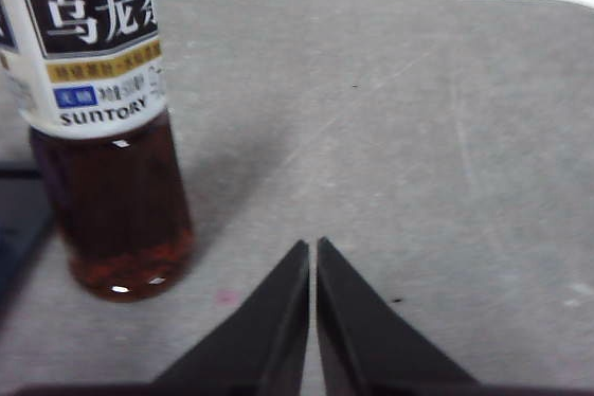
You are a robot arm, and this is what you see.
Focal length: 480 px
**to reach the dark bottle seen at x=95, y=100 do the jaws go right? Answer yes or no.**
No.

**If I want the jaws centered on the dark bottle seen at x=95, y=100 vertically in the wrist view, how far up or down do I go?**
Up 0.020 m.

